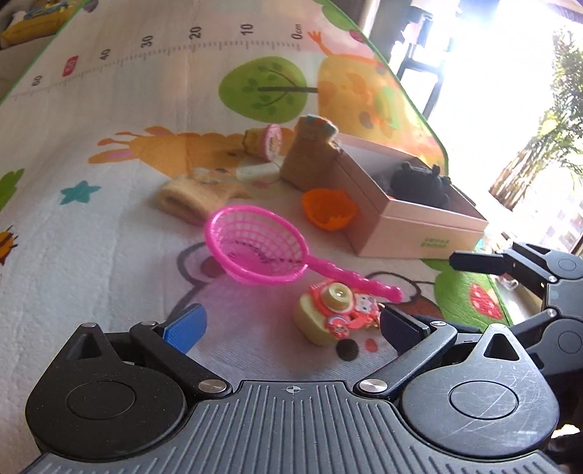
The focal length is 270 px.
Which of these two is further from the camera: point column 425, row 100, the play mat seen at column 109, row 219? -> point column 425, row 100
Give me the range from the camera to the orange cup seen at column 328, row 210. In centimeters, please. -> 28.5 cm
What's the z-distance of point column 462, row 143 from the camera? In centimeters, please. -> 214.3 cm
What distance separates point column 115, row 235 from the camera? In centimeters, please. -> 18.6 cm
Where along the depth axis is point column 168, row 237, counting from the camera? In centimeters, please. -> 21.0 cm
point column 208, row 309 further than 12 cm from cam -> yes
